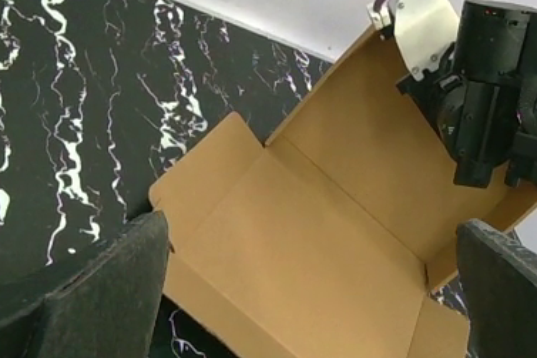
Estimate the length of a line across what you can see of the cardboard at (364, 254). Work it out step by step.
Actual size ≈ 35.2 cm
Edge pixels: (228, 117), (465, 355)
Apparent size = √((465 − 228)² + (355 − 117)²) = 336 px
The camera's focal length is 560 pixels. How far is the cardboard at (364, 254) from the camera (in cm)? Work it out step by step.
Distance from the camera = focal length × actual size / apparent size = 560 × 35.2 / 336 = 58.7 cm
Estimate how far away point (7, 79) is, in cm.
47.8
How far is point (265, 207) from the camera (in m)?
0.577
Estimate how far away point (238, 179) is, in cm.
57.7
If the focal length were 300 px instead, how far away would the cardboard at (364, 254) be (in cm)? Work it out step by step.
Distance from the camera = focal length × actual size / apparent size = 300 × 35.2 / 336 = 31.4 cm
